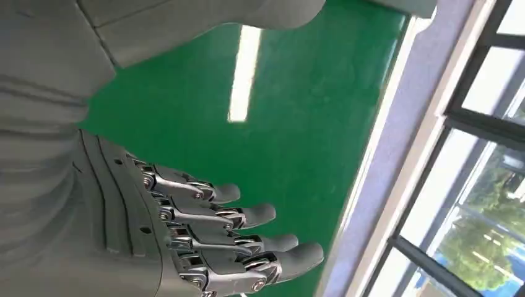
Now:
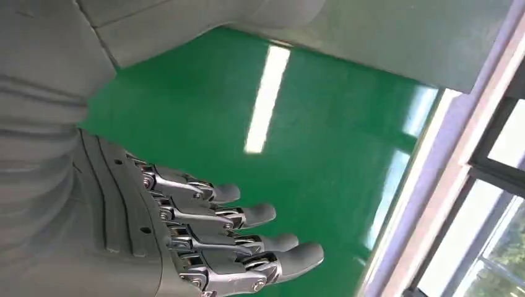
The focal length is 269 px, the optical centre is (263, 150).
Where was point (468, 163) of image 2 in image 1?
[444, 113]
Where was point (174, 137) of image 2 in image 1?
[140, 65]
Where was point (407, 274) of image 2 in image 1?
[390, 224]
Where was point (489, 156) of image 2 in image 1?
[463, 105]
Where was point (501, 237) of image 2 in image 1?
[475, 185]
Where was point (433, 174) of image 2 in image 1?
[411, 127]
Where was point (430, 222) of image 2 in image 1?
[410, 174]
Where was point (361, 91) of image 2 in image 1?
[324, 20]
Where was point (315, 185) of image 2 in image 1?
[287, 118]
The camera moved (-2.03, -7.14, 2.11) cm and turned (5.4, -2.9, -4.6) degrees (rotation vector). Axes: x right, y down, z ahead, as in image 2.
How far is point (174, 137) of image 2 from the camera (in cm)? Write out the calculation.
In image 1: (140, 65)
Lens distortion: small
Without the rotation = (140, 65) rotated by (-5.4, 2.9, 4.6) degrees = (165, 85)
Parallax in y = 85 - 137 = -52 px
Pixels from centre = 85 - 150 = -65 px
Depth = (focal length * move down - pixels from centre * move ahead) / parallax = (269 * (-7.14) - (-65) * 2.11) / (-52) = (-1920.66 - (-137.15)) / (-52) = -1783.51 / (-52) = 34.3 cm
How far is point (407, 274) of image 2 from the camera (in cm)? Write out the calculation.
In image 1: (390, 224)
Lens distortion: small
Without the rotation = (390, 224) rotated by (-5.4, 2.9, 4.6) degrees = (404, 266)
Parallax in y = 266 - 274 = -8 px, too small to triangulate
Estimated depth ~ 239.4 cm
